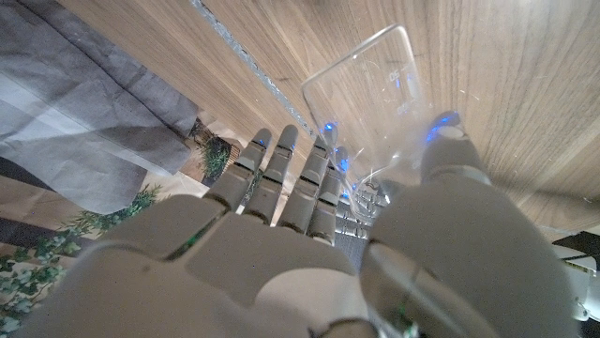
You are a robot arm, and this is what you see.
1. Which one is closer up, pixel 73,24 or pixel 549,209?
Pixel 73,24
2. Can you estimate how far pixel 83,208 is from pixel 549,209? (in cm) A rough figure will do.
About 81 centimetres
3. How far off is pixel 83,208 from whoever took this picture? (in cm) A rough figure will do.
About 35 centimetres
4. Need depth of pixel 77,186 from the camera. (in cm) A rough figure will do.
About 34 centimetres
